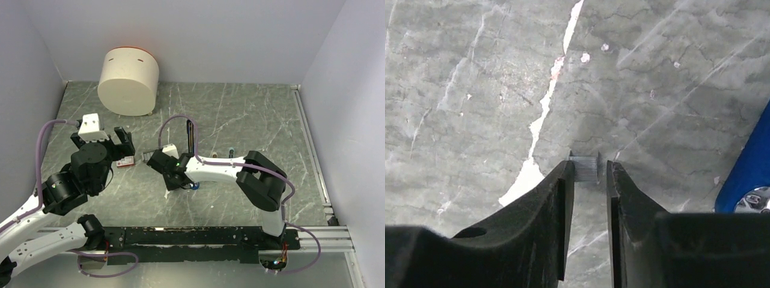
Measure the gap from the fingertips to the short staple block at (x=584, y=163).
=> 0.5cm
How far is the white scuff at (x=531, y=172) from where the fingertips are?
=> 3.0cm
